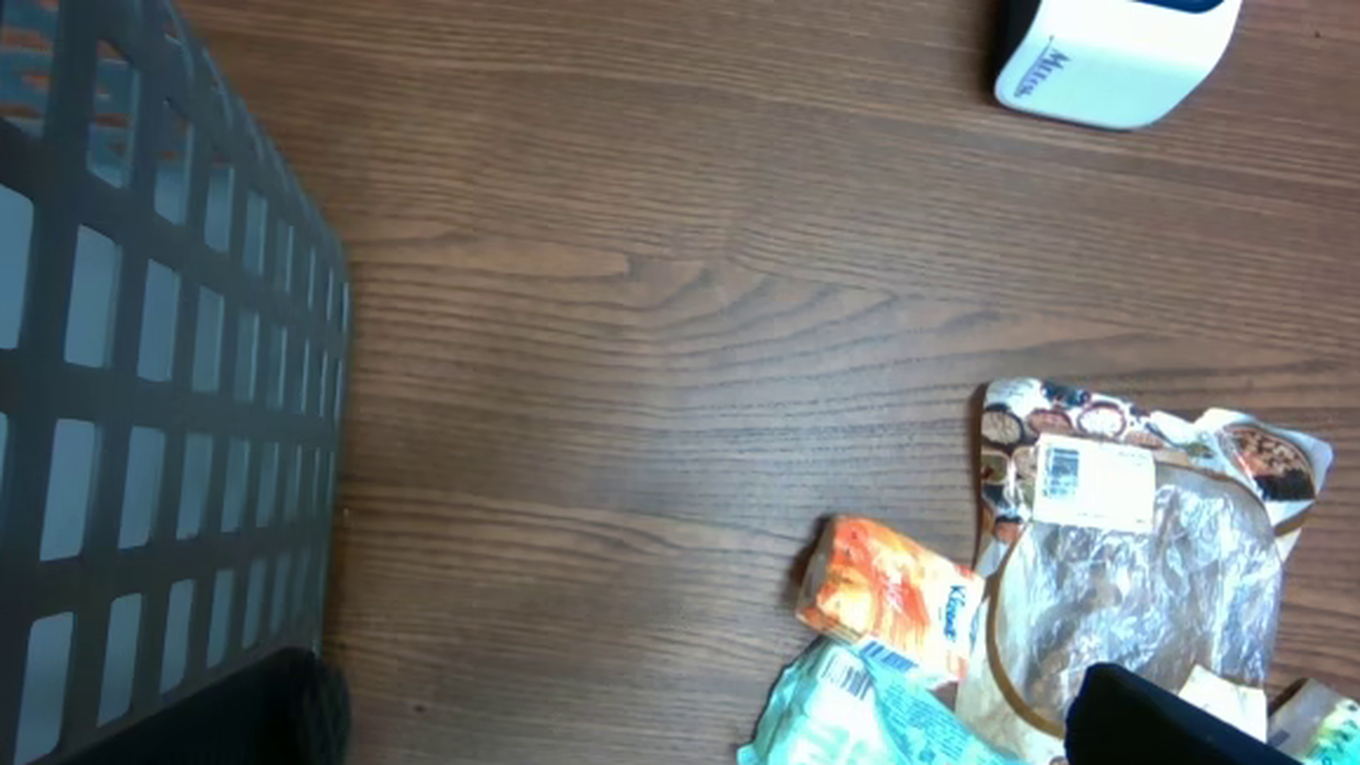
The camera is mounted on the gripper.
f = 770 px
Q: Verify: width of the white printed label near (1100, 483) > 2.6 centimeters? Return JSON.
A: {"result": true}
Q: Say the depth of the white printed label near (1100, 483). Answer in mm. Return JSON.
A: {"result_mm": 341}
